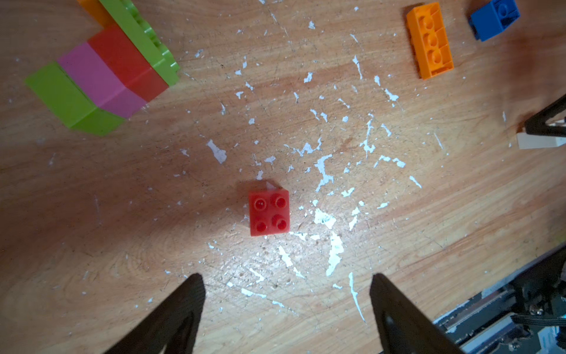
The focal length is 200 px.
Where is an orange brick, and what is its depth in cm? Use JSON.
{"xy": [425, 24], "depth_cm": 20.2}
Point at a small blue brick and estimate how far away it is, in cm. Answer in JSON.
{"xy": [492, 19], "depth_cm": 20.6}
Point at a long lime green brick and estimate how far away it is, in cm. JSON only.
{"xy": [62, 106], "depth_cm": 11.4}
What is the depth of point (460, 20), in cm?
22.3
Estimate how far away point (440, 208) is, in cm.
22.0
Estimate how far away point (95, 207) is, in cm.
14.5
